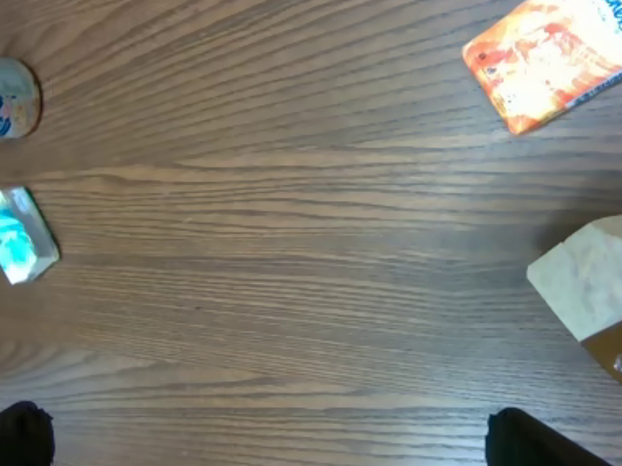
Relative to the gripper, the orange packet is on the right.
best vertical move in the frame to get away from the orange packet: down
